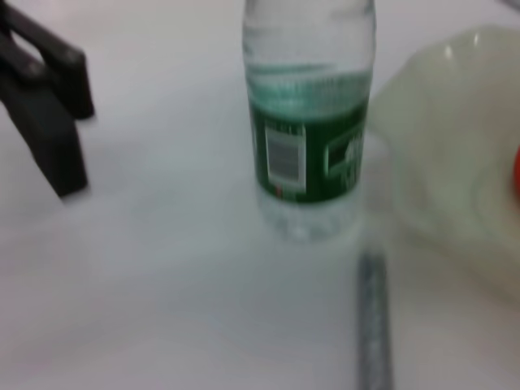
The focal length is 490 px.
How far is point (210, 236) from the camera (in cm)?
28.2
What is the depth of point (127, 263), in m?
0.272
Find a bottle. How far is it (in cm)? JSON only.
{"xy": [309, 49], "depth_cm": 20.3}
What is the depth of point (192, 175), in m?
0.320
